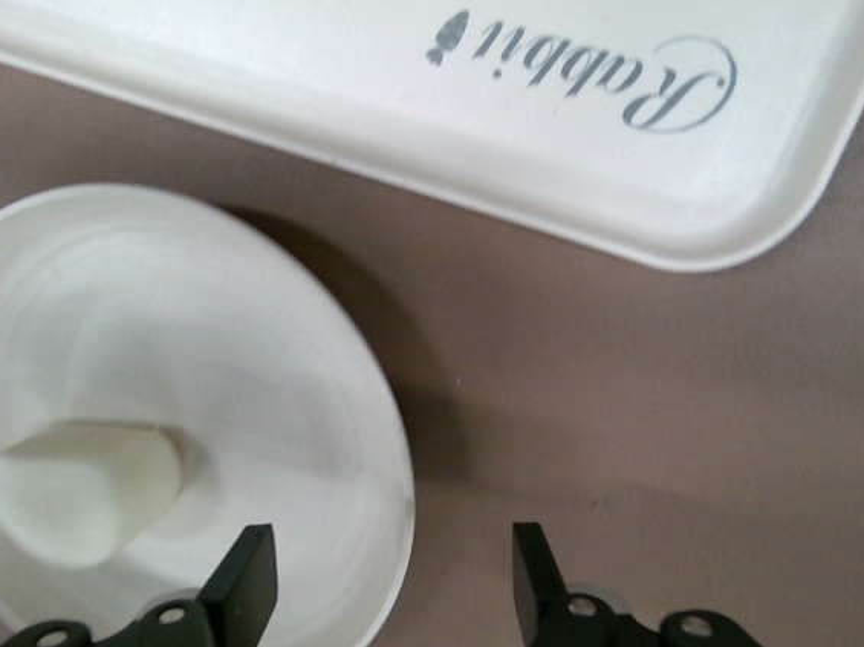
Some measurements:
Operator: What would it take, sideways and vertically, for the arm to point at the bun at (77, 491)? Tell me briefly.
Robot: Jog 108 millimeters to the left and 2 millimeters up.
Operator: Checking: how far is the bun at (77, 491) from my camera right now? Tell me briefly.
Robot: The bun at (77, 491) sits about 198 millimeters away.
